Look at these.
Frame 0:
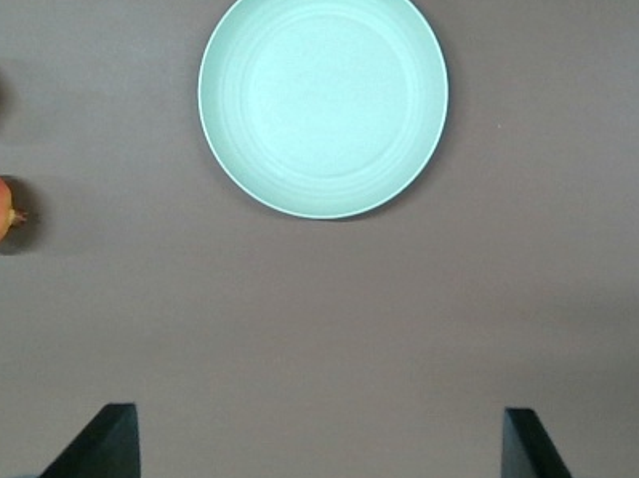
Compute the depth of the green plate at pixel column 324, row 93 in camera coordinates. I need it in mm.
572
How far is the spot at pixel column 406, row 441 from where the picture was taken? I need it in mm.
611
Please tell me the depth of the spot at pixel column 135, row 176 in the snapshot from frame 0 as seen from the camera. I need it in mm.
612
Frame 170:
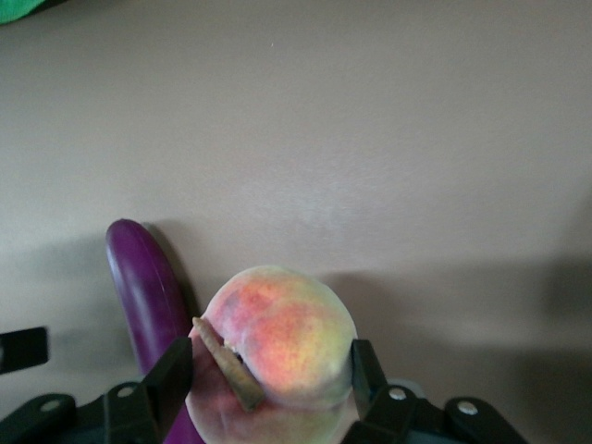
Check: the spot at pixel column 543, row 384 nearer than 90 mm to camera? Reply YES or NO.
NO
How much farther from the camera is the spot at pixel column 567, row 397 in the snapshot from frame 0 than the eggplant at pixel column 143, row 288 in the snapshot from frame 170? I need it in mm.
347
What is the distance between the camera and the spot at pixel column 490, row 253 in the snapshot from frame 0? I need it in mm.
577
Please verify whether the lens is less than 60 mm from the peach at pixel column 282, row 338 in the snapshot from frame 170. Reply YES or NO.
NO
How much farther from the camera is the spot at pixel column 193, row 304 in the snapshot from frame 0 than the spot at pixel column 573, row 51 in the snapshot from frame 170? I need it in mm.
429
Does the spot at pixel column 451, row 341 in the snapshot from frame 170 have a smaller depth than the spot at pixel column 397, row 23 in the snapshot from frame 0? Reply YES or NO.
YES
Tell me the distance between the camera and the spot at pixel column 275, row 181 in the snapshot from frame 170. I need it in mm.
247
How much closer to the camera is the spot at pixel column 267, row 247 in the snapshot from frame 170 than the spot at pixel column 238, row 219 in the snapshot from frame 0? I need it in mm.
358
